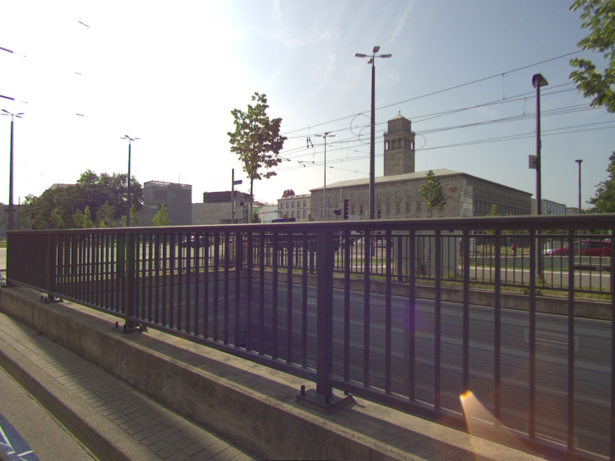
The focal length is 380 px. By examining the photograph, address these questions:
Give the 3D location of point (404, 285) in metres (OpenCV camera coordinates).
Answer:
(1.97, 1.09, 7.87)

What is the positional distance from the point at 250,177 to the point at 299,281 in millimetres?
4734

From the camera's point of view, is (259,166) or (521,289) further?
(259,166)

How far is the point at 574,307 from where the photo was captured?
6028mm

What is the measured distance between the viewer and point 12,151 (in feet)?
135

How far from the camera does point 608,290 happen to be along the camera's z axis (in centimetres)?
696

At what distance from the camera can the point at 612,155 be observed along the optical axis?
63.4 ft

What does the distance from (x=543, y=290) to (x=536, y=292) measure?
0.55 feet

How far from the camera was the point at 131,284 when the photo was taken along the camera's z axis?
848 centimetres

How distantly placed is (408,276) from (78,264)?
7.60 metres

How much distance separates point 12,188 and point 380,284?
47.4m

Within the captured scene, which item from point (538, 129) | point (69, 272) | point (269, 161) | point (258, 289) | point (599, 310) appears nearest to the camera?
point (69, 272)

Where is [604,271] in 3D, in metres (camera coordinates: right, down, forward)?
(11.69, 1.56, 15.44)

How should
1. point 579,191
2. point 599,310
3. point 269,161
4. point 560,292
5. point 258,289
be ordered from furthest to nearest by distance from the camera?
1. point 579,191
2. point 269,161
3. point 258,289
4. point 560,292
5. point 599,310

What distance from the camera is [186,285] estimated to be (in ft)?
31.4

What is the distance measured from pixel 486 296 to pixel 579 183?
52.6 ft

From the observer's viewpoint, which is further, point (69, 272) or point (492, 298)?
point (492, 298)

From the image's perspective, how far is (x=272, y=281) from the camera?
1048 centimetres

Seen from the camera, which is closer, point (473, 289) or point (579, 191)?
point (473, 289)

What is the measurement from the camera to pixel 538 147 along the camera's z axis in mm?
8633

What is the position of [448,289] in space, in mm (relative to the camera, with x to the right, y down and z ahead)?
(2663, 1085, 7311)

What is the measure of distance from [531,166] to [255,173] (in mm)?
7799

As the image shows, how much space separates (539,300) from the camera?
21.0ft
